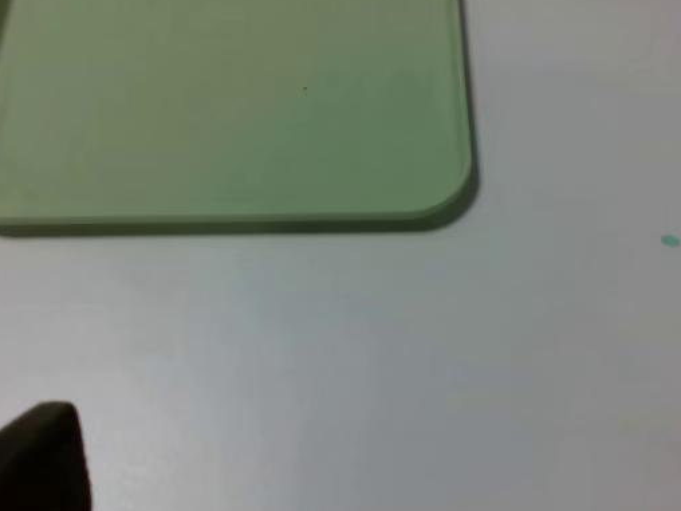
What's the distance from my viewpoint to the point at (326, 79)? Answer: ~18 inches
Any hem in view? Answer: no
